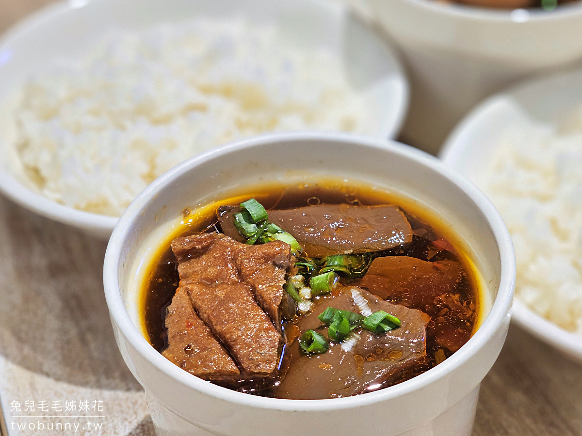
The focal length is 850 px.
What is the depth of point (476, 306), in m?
0.24
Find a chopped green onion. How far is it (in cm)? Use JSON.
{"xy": [348, 264], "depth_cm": 24.9}
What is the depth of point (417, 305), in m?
0.24
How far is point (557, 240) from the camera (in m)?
0.36
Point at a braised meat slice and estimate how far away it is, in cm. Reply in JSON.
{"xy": [355, 357], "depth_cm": 22.3}
